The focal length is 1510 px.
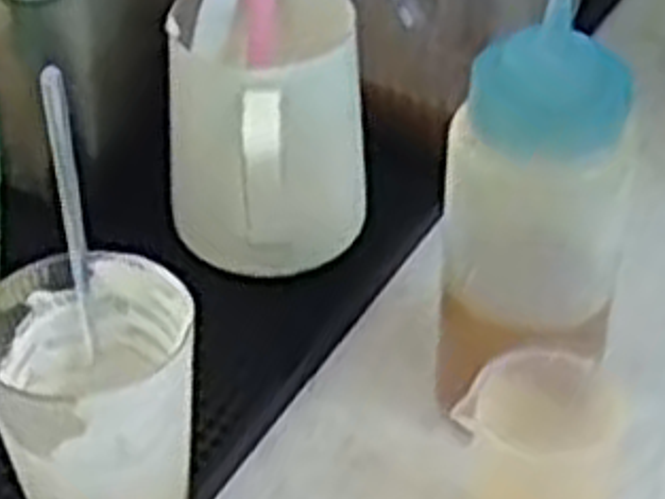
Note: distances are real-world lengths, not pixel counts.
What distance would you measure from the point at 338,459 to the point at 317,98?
14.7 centimetres

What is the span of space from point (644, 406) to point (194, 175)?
21.4cm

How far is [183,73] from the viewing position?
2.074 feet

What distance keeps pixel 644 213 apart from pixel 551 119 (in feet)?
0.53

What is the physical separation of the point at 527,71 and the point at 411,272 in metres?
0.19

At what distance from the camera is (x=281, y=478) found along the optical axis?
595 mm

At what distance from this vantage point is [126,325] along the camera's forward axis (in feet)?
1.82

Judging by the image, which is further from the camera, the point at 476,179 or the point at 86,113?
the point at 86,113

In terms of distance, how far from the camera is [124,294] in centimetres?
54.8

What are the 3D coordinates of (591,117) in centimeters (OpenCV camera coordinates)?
(9.0, -4.6, 53.2)

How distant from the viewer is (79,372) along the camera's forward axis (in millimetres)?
557

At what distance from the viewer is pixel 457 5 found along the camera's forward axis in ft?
2.21

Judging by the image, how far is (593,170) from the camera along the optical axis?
52.9 centimetres

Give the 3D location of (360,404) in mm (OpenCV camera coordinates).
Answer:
(11, 64, 627)

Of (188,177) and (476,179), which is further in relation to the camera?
(188,177)

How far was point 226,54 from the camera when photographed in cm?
66.2

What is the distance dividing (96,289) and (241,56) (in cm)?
15.1

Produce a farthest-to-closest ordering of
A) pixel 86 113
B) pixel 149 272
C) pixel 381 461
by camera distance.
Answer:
pixel 86 113
pixel 381 461
pixel 149 272

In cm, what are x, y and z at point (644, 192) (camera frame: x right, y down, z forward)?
(13.8, -2.5, 67.9)

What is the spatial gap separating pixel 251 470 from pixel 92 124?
0.643 ft

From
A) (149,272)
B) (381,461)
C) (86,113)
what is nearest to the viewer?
(149,272)

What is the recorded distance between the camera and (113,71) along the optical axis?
2.300 ft
